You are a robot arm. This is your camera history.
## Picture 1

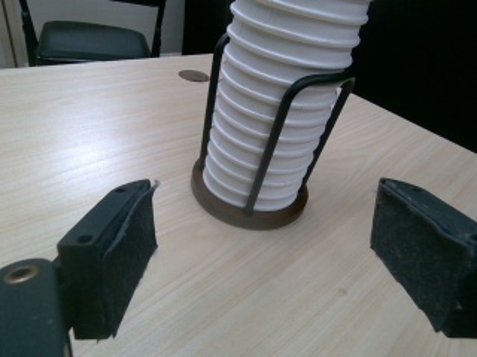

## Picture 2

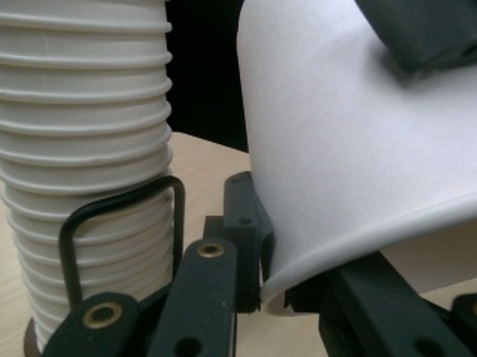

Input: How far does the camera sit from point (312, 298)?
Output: Roughly 0.082 m
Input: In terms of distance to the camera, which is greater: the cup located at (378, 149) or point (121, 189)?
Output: Point (121, 189)
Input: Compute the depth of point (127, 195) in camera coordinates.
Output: Roughly 0.147 m
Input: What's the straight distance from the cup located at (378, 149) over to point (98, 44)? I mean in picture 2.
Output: Roughly 0.111 m
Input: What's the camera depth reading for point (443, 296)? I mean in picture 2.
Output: Roughly 0.287 m
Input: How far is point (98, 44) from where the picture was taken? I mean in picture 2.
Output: Roughly 0.125 m
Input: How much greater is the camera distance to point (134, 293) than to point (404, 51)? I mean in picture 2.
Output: Roughly 0.109 m
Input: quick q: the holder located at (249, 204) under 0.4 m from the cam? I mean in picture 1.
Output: Yes
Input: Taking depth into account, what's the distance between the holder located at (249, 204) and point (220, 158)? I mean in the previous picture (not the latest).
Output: Roughly 0.042 m
